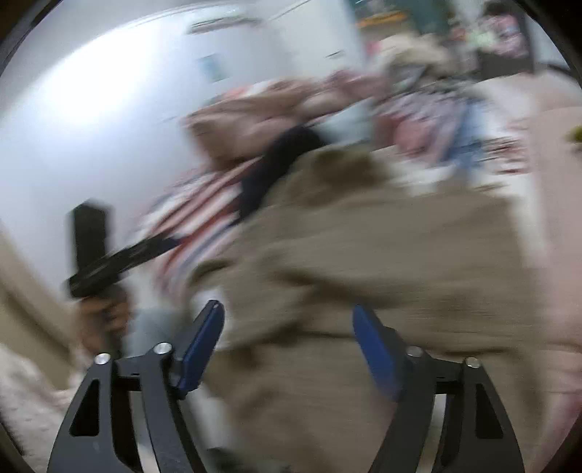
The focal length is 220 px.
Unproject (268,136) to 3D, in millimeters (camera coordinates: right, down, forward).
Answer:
(-69, -422, 781)

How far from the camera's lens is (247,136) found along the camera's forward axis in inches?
28.83

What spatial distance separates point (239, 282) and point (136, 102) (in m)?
2.555

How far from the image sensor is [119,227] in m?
1.834

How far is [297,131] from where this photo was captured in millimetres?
338

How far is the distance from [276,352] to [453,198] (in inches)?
11.71

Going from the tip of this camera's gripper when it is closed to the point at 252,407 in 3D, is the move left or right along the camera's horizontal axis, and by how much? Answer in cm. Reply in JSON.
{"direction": "left", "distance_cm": 3.2}

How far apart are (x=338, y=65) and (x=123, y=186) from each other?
3.117m

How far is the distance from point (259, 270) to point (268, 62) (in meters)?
3.540

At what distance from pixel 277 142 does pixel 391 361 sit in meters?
0.357

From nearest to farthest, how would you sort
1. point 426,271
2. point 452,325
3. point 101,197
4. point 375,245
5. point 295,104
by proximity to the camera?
point 452,325, point 426,271, point 375,245, point 295,104, point 101,197

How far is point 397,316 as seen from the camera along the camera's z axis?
0.175 meters

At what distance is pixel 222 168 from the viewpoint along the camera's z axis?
0.816 m

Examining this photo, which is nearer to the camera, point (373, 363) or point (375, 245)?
point (373, 363)

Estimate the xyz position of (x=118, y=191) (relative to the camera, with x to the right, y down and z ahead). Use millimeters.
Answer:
(-1704, -568, 1753)

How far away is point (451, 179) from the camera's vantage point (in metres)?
0.267

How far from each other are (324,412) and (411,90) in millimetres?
1910

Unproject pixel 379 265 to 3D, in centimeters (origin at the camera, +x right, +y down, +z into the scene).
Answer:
(10.1, 2.0, 22.9)

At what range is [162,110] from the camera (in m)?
1.819

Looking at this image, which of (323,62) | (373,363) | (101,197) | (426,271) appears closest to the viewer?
(373,363)

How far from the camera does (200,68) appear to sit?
6.280 feet

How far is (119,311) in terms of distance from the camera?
216mm

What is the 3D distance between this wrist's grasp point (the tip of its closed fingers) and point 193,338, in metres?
0.060

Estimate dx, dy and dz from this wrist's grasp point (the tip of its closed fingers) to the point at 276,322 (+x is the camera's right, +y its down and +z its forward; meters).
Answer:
(-0.011, 0.037, 0.081)

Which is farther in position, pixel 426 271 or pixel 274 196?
pixel 274 196

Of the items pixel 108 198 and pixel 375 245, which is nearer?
pixel 375 245

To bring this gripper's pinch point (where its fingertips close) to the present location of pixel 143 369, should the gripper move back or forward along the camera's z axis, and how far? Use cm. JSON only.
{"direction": "back", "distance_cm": 6.5}
